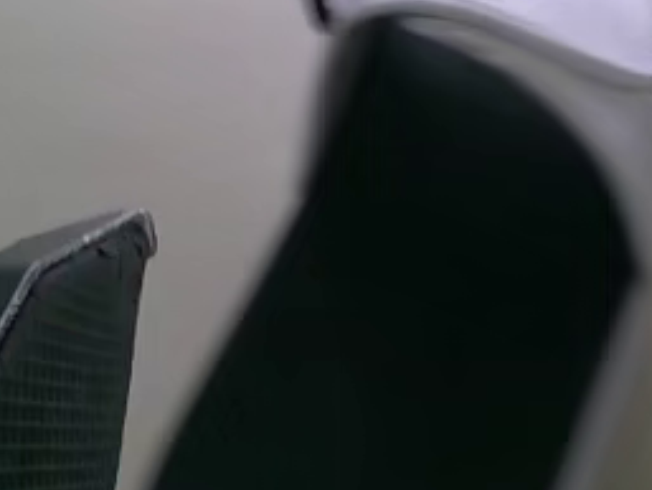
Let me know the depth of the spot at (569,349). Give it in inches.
6.6 in

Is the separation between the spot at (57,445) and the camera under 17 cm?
Yes

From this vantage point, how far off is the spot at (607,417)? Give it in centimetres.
16.4 cm

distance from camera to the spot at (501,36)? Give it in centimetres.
15.7 cm

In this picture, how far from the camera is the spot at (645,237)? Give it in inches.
6.4 in

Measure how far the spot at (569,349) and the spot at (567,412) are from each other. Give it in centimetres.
1.2 cm

